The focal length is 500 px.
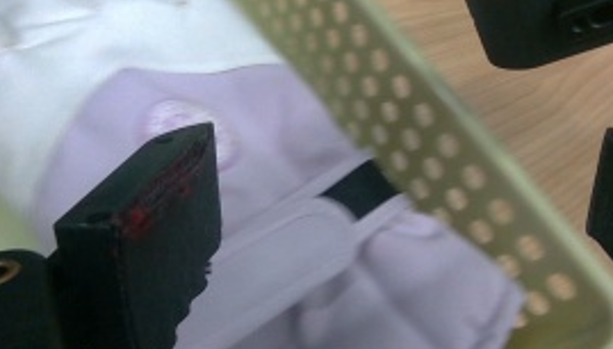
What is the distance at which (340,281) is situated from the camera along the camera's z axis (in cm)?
14.9

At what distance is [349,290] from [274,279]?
0.024 metres

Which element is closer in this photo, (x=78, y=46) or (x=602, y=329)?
(x=602, y=329)

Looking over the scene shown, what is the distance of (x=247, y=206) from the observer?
0.153 m

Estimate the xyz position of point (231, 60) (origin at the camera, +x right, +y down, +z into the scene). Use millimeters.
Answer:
(-27, -42, 183)

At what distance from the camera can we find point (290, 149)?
6.78 inches

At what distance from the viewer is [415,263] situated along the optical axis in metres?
0.155

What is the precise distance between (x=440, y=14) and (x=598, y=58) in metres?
0.115

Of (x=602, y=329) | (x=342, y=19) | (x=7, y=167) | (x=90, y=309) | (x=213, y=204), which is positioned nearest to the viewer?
(x=90, y=309)

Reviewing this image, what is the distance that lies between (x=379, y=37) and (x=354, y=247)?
86mm

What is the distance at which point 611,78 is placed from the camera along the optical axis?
12.12 inches

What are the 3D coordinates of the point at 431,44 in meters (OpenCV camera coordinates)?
(0.080, -0.083, 0.302)

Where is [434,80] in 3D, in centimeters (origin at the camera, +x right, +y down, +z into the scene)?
(4.6, -3.4, 17.4)

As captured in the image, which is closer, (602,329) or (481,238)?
(602,329)

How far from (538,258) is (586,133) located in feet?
0.537

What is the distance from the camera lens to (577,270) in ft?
0.474

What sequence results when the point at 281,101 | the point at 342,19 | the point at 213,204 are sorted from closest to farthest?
the point at 213,204, the point at 281,101, the point at 342,19

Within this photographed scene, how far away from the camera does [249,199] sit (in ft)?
0.506

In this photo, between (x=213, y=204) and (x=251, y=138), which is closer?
(x=213, y=204)

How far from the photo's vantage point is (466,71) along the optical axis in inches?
11.58

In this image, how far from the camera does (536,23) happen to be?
0.101 meters
